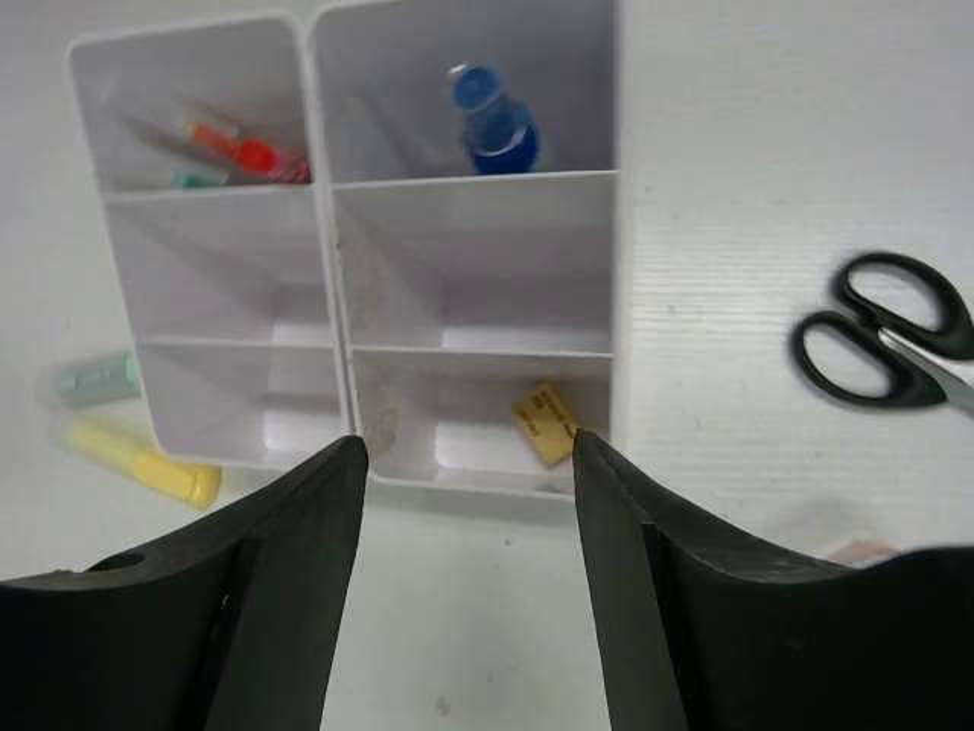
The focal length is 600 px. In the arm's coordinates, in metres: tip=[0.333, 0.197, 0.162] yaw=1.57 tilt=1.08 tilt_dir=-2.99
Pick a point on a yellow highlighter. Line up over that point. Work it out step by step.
Yellow highlighter: pixel (124, 450)
Going straight down, the gripper lands at: (555, 460)
Gap right in the picture: about -0.239 m
Gap up in the picture: about 0.010 m
Picture right, in the arm's axes = (cos(yaw), sin(yaw)) = (cos(1.57), sin(1.57)) = (0.001, 1.000)
Picture up, in the arm's axes = (-sin(yaw), cos(yaw)) = (-1.000, 0.001)
Move = gap right * picture right + gap up * picture up = -0.239 * (0.001, 1.000) + 0.010 * (-1.000, 0.001) = (-0.010, -0.239) m
Target = tip + move = (0.333, 0.197) + (-0.010, -0.239) = (0.323, -0.042) m
Distance to move = sqrt((-0.010)^2 + (-0.239)^2) = 0.239 m
Lined up before the move (within 0.02 m)? 0.239 >= 0.02, so no
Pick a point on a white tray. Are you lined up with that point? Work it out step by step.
White tray: pixel (387, 300)
Going straight down, the gripper lands at: (555, 460)
Gap right in the picture: about -0.056 m
Gap up in the picture: about 0.062 m
Picture right, in the arm's axes = (cos(yaw), sin(yaw)) = (cos(1.57), sin(1.57)) = (0.001, 1.000)
Picture up, in the arm's axes = (-sin(yaw), cos(yaw)) = (-1.000, 0.001)
Move = gap right * picture right + gap up * picture up = -0.056 * (0.001, 1.000) + 0.062 * (-1.000, 0.001) = (-0.062, -0.056) m
Target = tip + move = (0.333, 0.197) + (-0.062, -0.056) = (0.271, 0.141) m
Distance to move = sqrt((-0.062)^2 + (-0.056)^2) = 0.084 m
Lined up (within 0.02 m)? 0.084 >= 0.02, so no
